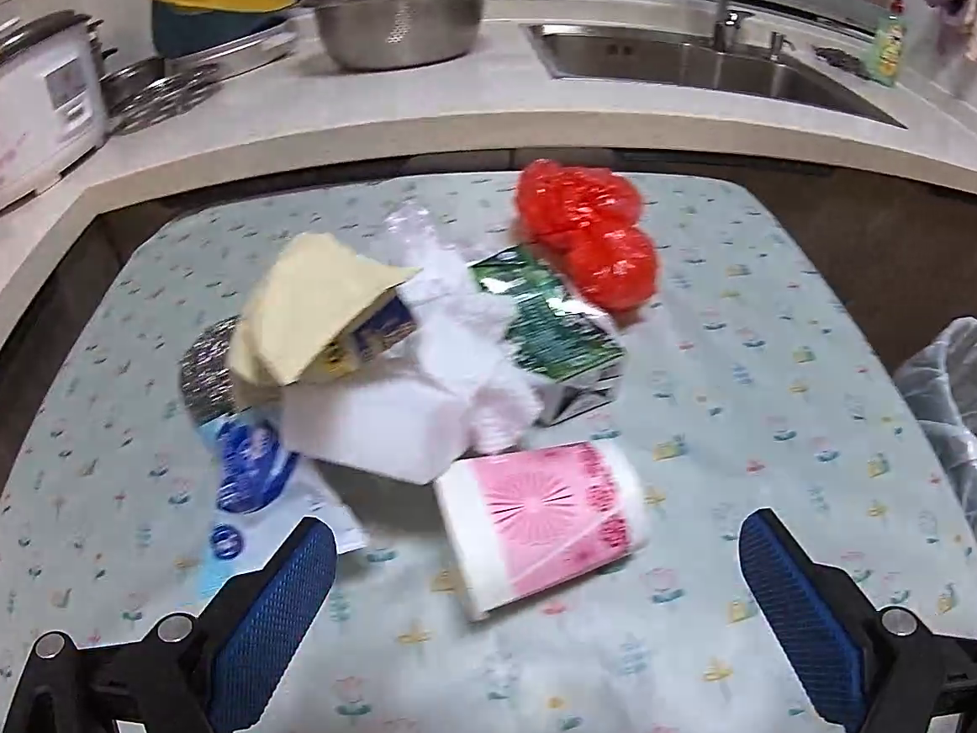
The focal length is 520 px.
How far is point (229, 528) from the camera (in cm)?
20.1
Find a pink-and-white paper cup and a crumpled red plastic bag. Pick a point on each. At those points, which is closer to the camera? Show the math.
Pink-and-white paper cup: at (545, 523), depth ≈ 19.8 cm
Crumpled red plastic bag: at (587, 221), depth ≈ 34.2 cm
Depths: 19.8 < 34.2
Answer: pink-and-white paper cup
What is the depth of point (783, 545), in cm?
9.1
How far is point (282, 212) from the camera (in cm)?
45.9
